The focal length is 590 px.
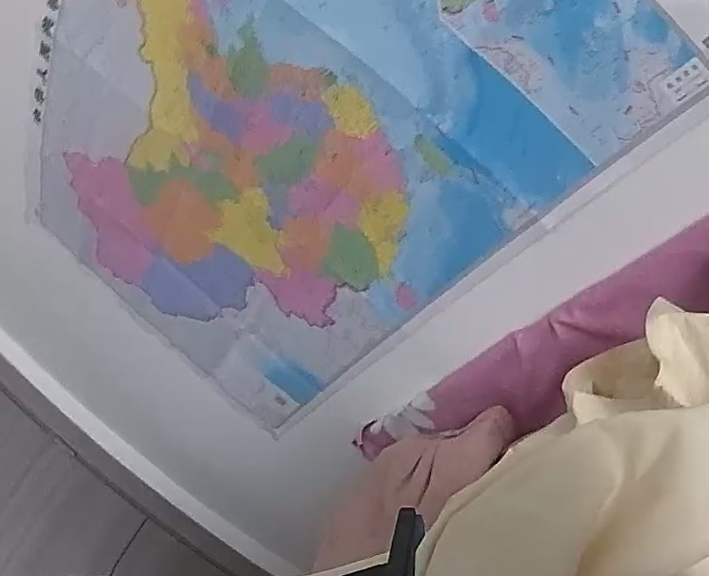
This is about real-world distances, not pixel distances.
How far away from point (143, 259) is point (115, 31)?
1.199 ft

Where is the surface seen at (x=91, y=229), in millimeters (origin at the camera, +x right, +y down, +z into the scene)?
(-422, -104, 872)

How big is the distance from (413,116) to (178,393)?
81.5cm

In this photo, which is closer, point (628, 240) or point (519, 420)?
point (628, 240)

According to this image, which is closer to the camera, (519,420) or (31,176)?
(519,420)

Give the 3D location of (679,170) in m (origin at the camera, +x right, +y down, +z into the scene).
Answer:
(0.237, -0.096, 0.386)

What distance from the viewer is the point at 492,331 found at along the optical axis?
0.606 m

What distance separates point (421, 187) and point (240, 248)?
278 millimetres

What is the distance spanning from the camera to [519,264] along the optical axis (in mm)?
534

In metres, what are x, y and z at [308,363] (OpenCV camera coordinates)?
(-0.065, 0.105, 0.822)

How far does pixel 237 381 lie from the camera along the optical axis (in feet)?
3.134

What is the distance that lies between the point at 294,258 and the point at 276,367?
239mm

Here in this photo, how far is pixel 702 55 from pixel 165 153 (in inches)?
22.57

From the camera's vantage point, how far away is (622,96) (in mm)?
380

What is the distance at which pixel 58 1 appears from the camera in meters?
0.592

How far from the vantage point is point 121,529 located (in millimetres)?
1412

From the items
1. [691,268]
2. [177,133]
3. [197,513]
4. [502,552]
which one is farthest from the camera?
[197,513]

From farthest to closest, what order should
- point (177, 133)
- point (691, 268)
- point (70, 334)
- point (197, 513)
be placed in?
point (197, 513) → point (70, 334) → point (177, 133) → point (691, 268)

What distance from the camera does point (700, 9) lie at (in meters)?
0.308

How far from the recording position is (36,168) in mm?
843

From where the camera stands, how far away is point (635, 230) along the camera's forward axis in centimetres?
44.1

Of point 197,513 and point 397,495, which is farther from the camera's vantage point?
point 197,513

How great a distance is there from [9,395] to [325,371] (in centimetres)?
112.6
